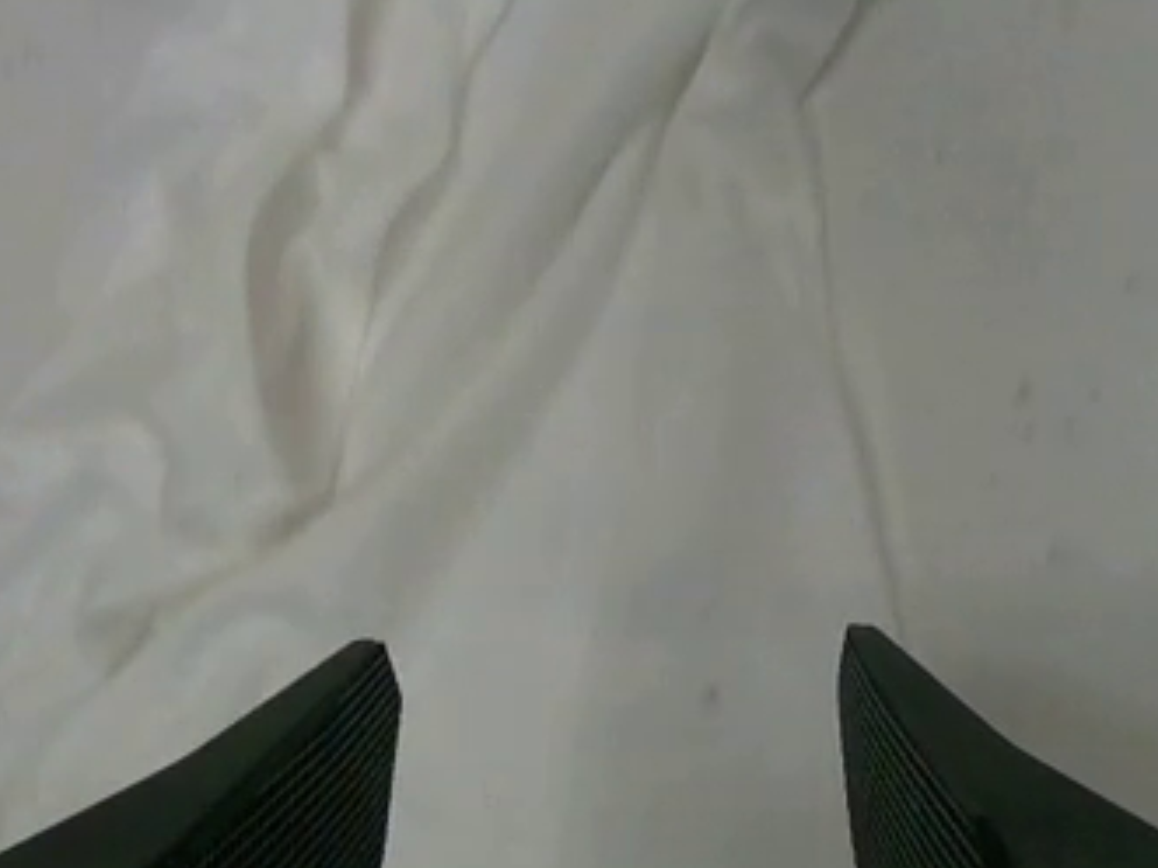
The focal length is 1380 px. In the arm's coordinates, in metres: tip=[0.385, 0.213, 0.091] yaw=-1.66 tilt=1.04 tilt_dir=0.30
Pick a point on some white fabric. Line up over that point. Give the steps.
White fabric: pixel (439, 365)
Spot straight below the gripper: (876, 630)
Error right in the image ≈ -0.083 m
Error up in the image ≈ 0.047 m
Image right, in the arm's axes = (cos(yaw), sin(yaw)) = (cos(-1.66), sin(-1.66)) = (-0.089, -0.996)
Image up, in the arm's axes = (-sin(yaw), cos(yaw)) = (0.996, -0.089)
Move = error right · image right + error up · image up = -0.083 · (-0.089, -0.996) + 0.047 · (0.996, -0.089) = (0.054, 0.078) m
Goal = tip + move = (0.385, 0.213) + (0.054, 0.078) = (0.439, 0.291) m
Distance to move = √(0.054² + 0.078²) = 0.095 m
Lined up before the move (within 0.02 m)? 0.095 ≥ 0.02, so no
